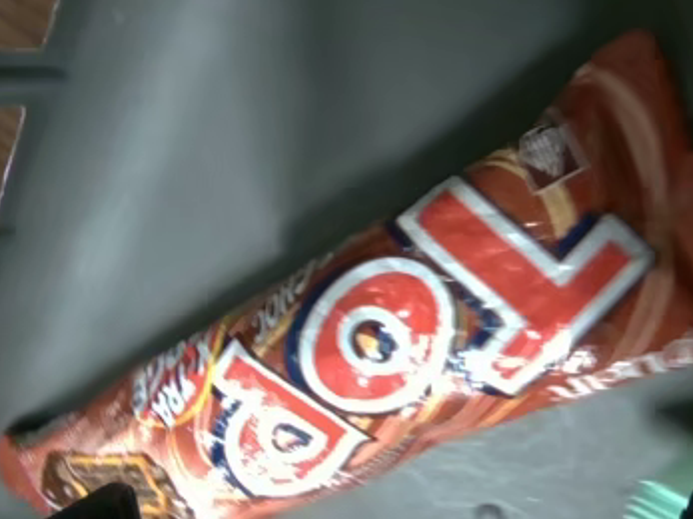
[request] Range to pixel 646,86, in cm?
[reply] 9.5 centimetres.
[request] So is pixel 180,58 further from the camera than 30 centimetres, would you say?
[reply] No.
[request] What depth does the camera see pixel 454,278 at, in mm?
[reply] 101 millimetres.
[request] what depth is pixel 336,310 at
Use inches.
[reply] 4.3 inches.
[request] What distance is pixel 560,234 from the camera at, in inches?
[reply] 3.7 inches.
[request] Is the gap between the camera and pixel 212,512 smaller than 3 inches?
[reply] No.
